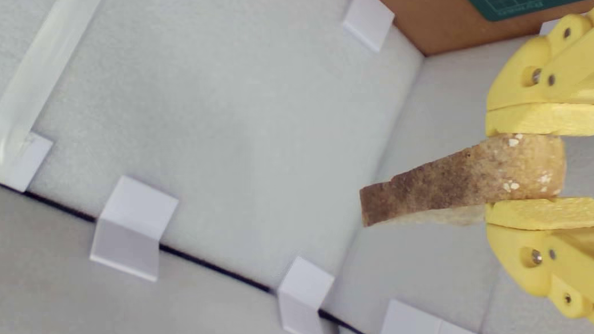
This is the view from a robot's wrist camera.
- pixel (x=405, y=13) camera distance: 629 mm.
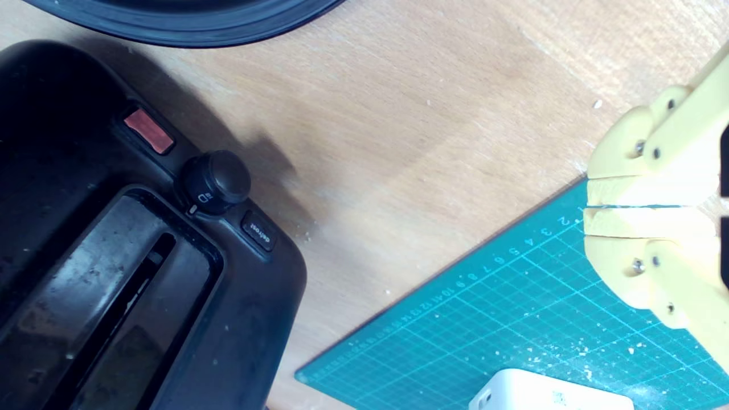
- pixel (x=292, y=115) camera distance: 282 mm.
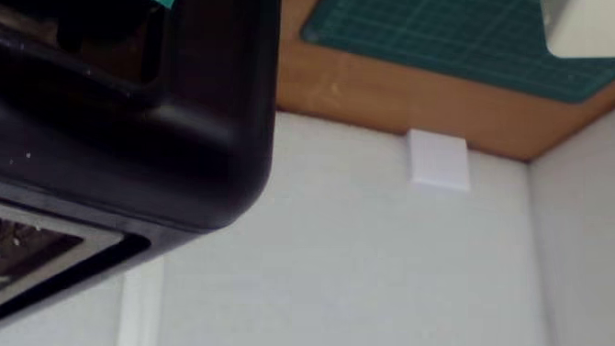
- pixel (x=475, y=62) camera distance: 686 mm.
